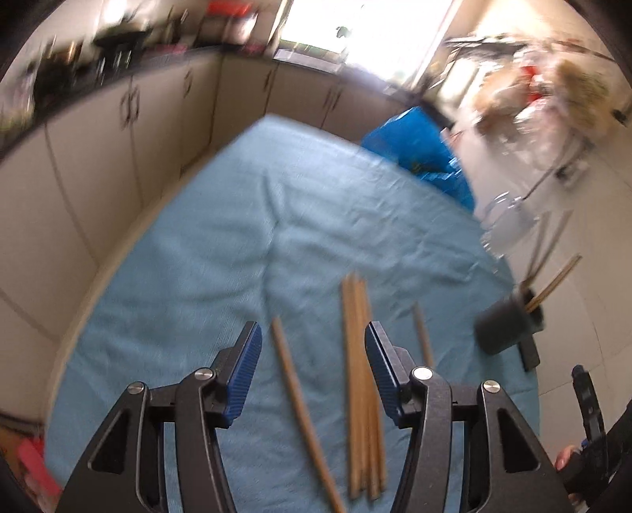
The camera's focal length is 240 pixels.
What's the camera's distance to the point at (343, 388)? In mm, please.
204mm or so.
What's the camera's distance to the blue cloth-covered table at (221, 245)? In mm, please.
251mm or so.
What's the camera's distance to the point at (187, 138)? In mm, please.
1139mm or so.
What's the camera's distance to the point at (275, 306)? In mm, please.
231mm or so.
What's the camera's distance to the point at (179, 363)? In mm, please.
167mm or so.
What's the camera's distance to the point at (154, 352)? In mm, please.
163mm or so.
